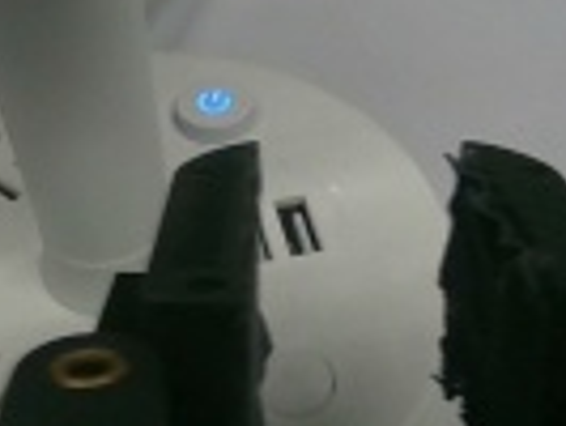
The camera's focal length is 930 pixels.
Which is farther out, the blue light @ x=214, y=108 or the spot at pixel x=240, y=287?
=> blue light @ x=214, y=108
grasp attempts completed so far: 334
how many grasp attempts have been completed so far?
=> 334 grasp attempts have been completed so far.
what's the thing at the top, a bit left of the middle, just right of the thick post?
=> a lit power button
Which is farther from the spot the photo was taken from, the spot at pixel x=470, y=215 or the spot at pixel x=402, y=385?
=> spot at pixel x=402, y=385
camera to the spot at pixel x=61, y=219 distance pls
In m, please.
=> 0.137
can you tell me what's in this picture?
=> a black gripper is held open over a round white base with a thick post, a glowing blue power button and usb-style slots.
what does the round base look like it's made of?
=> white plastic
